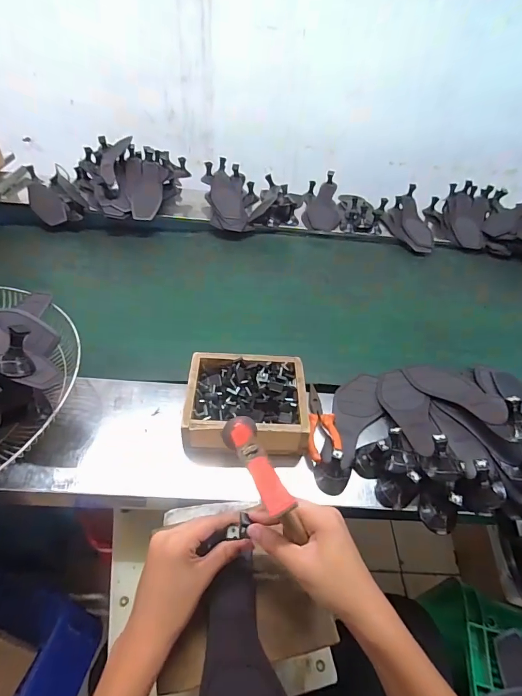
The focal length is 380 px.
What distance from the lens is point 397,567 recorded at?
120.3cm

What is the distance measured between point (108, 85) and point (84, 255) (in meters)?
1.15

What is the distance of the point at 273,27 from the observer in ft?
4.86

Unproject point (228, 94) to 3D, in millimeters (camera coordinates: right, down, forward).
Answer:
(-142, -1098, 1627)

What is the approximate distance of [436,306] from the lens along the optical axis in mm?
1007

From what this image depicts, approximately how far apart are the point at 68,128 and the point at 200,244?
48.78 inches

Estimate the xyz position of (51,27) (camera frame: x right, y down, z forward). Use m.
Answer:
(-0.847, -1.294, 1.516)

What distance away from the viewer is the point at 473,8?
146.3 centimetres

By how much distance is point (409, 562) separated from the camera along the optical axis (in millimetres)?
1210

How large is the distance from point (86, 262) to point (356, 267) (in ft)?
2.38

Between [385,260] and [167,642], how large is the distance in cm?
97.9

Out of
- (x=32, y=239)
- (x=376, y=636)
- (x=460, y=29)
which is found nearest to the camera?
(x=376, y=636)

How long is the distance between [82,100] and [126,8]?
0.40 m

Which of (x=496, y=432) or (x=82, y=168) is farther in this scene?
(x=82, y=168)

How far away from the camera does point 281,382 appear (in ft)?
1.95

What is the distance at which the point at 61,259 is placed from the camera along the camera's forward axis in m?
0.96

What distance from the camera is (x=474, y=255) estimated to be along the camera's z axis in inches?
41.53

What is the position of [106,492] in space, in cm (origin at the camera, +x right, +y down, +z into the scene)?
(-21.1, 19.8, 51.2)

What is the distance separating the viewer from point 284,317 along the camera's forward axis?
833 millimetres

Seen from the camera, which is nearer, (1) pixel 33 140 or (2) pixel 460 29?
(2) pixel 460 29

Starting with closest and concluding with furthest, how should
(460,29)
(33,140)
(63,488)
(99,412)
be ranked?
(63,488), (99,412), (460,29), (33,140)

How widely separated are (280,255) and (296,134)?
3.035ft
